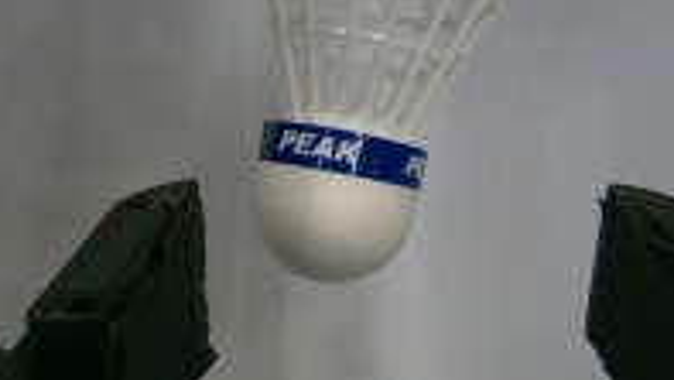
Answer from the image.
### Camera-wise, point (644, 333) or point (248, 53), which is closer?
point (644, 333)

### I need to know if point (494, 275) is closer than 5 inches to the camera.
No.

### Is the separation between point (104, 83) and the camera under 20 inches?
Yes.

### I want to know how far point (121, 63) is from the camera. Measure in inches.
8.7

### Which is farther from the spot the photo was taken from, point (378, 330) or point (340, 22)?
point (378, 330)

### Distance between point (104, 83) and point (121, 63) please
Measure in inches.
0.3

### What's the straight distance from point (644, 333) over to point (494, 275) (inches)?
4.4

